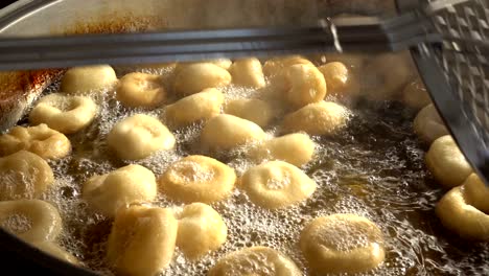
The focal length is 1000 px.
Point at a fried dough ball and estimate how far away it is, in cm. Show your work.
Location: (342, 244)
Opposite edges: (300, 242), (382, 246)
Apparent span = √((382 − 300)² + (246 − 242)²) = 82 px
Physical span ≈ 6.2 cm
Depth = focal length × physical span / apparent span = 1000 × 6.2 / 82 = 75.6 cm
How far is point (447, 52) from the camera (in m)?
0.769
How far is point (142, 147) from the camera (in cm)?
85.2
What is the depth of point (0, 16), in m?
0.865
